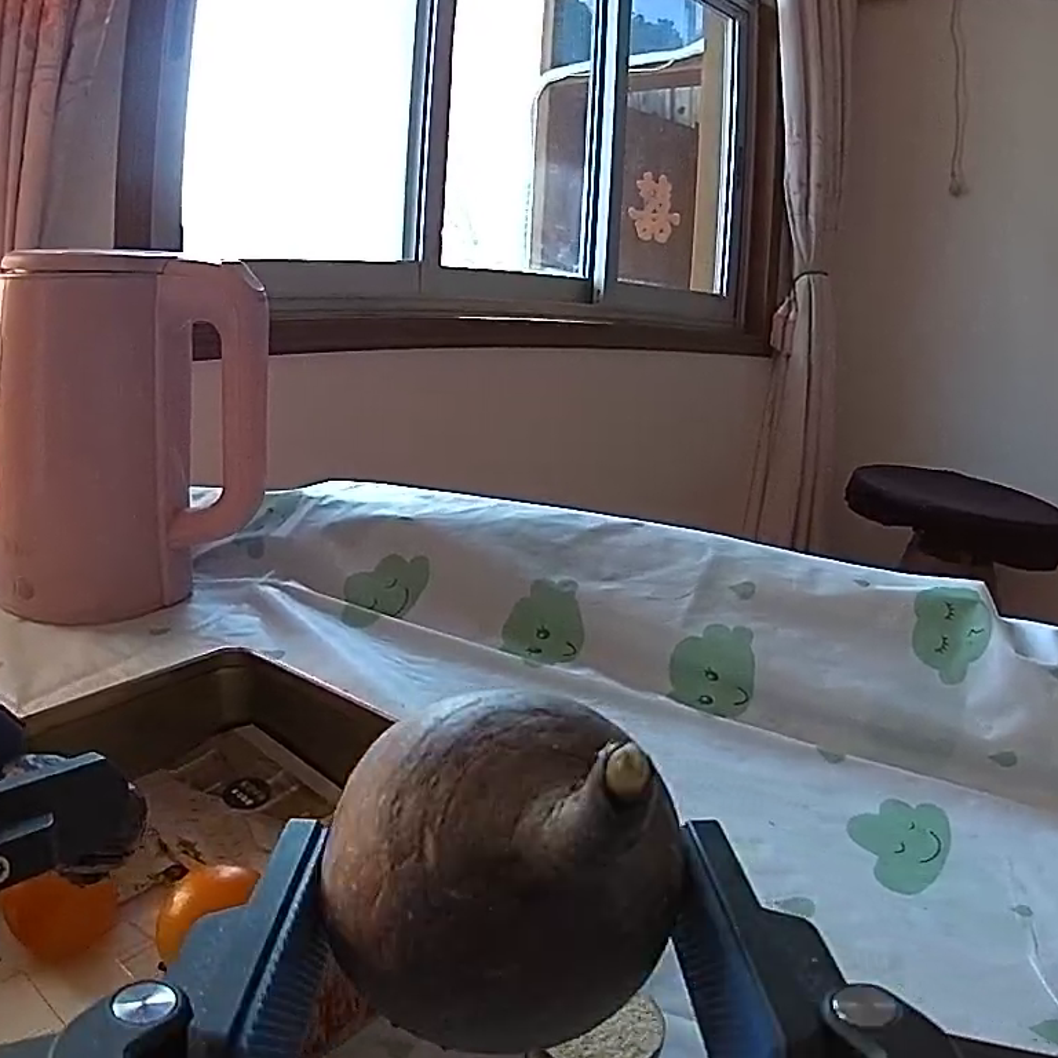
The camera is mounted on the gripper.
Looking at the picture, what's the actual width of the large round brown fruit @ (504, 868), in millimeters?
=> 44
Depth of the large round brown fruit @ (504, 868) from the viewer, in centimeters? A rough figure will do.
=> 9
